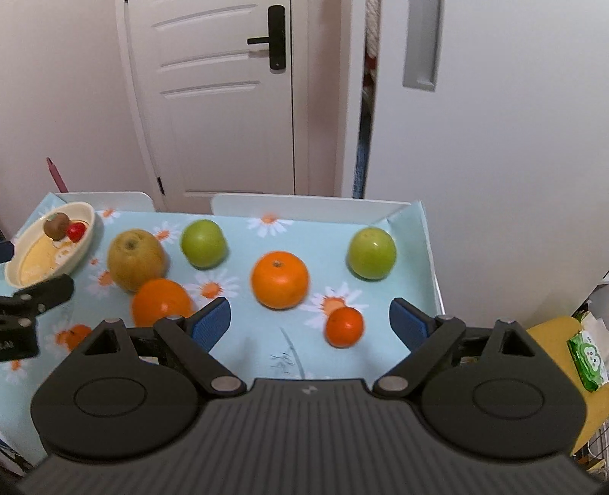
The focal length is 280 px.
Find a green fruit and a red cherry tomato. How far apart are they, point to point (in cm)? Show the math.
Green fruit: at (371, 256), depth ~ 28.1 cm
Red cherry tomato: at (77, 229), depth ~ 32.9 cm
Gap in the image plane ~ 42.0 cm
Depth gap = 32.9 - 28.1 = 4.8 cm
Total distance = sqrt(gap in the image plane**2 + depth gap**2) = sqrt(42.0**2 + 4.8**2) = 42.3 cm
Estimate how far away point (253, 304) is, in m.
0.280
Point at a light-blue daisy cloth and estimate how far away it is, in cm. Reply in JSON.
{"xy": [265, 342], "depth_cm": 24.7}
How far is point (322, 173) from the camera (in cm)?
130.3
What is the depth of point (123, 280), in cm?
25.6
